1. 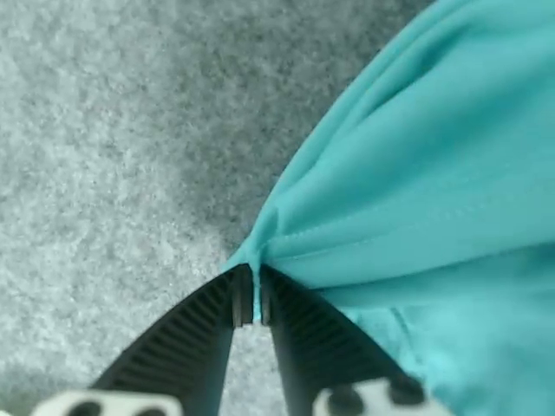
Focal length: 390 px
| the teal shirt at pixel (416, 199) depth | 112 millimeters |
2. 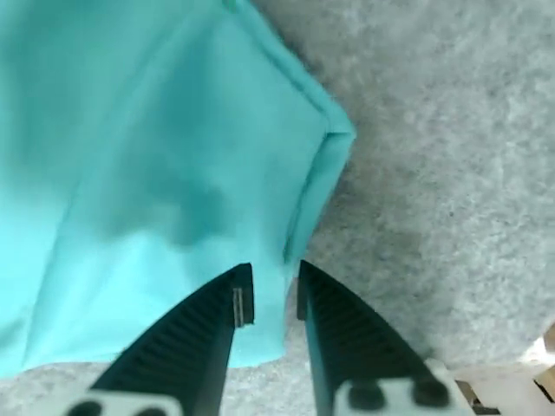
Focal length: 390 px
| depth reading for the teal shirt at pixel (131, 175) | 116 millimeters |
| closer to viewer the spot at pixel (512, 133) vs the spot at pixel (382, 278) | The spot at pixel (512, 133) |
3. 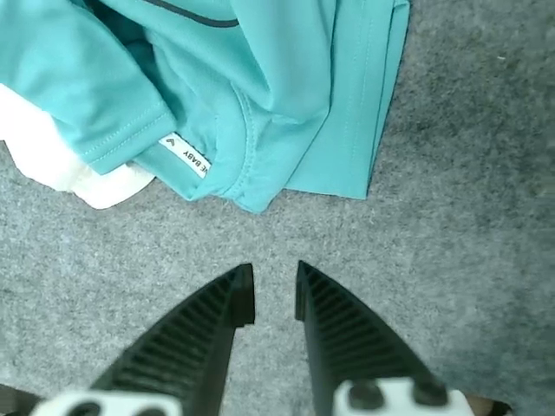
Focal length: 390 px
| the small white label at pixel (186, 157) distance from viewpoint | 239 millimeters |
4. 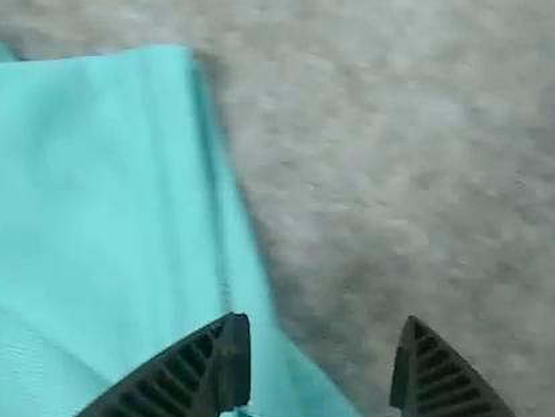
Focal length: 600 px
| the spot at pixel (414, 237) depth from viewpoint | 187 millimeters |
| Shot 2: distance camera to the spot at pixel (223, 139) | 118 millimeters |
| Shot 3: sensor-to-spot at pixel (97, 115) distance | 209 millimeters |
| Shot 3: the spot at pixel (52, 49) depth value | 188 millimeters |
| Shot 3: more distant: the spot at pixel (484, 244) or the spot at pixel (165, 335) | The spot at pixel (484, 244) |
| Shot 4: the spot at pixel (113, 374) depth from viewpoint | 170 millimeters |
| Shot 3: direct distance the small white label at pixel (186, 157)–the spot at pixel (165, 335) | 157 millimeters |
